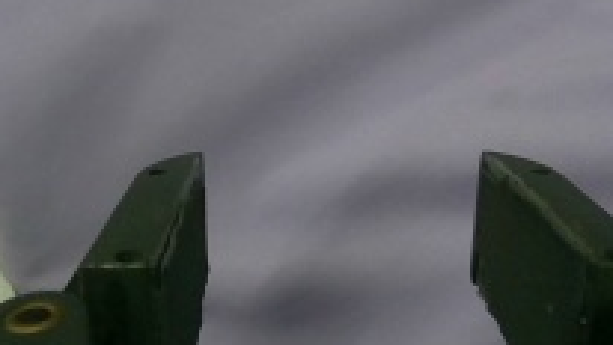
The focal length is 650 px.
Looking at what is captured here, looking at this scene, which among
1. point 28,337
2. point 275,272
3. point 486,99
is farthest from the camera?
point 486,99

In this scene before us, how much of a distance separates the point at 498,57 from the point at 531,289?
0.096 meters

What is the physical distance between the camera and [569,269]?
0.074 m

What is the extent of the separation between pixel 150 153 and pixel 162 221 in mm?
75

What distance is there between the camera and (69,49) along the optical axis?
15.0cm

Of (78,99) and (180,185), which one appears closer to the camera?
(180,185)

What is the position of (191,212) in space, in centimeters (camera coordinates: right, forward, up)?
(-1.6, 8.9, -0.6)

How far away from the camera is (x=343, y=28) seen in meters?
0.164

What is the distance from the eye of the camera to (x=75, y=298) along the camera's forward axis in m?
0.070

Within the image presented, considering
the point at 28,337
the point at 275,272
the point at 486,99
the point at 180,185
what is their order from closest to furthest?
the point at 28,337 → the point at 180,185 → the point at 275,272 → the point at 486,99

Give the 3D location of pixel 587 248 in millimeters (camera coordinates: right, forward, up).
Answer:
(31, 73, -8)

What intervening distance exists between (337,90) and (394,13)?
2.6 centimetres

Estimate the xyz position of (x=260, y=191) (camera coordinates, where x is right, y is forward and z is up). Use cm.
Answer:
(-1.1, 14.8, -0.4)

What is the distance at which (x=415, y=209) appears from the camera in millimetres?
139

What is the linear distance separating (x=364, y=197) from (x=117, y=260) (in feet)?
0.247

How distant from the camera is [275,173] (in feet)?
0.490

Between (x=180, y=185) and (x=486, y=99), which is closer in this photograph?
(x=180, y=185)

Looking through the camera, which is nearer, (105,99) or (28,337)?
(28,337)

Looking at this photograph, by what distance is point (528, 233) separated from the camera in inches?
3.31

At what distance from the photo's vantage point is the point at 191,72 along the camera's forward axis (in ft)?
0.516

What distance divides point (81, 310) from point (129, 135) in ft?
0.290

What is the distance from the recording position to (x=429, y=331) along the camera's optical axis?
12.4cm

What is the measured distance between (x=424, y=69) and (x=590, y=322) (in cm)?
10.3
